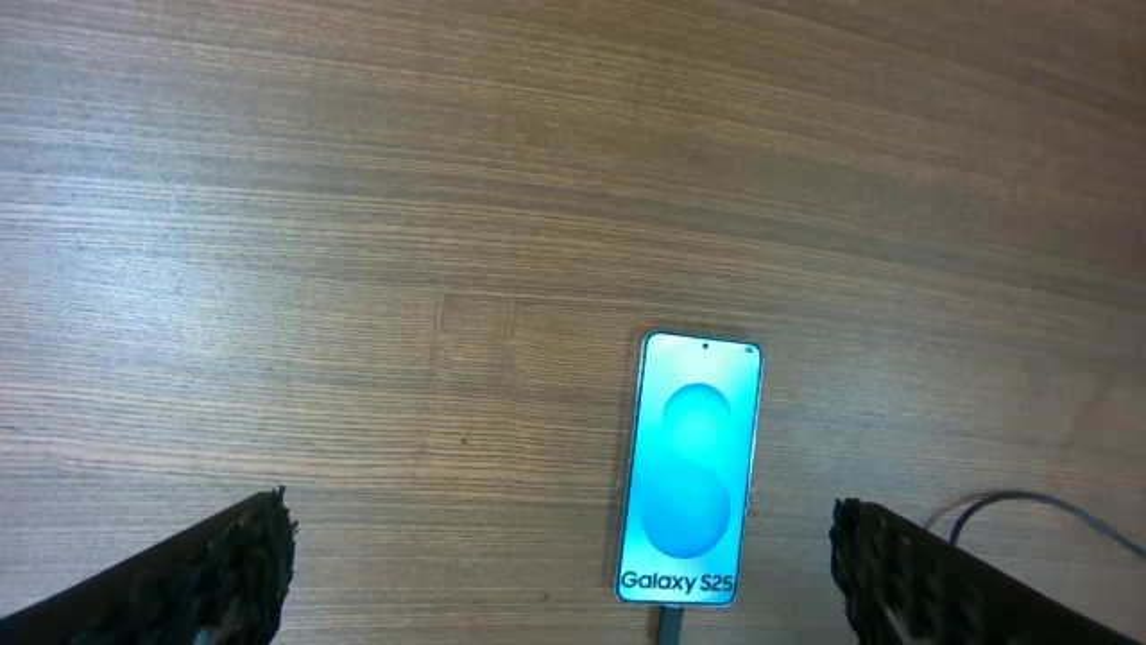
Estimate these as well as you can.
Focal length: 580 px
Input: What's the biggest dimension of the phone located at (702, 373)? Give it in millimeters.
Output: 145 millimeters
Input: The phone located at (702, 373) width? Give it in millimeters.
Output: 67 millimeters
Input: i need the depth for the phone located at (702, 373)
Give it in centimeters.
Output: 31.7 centimeters
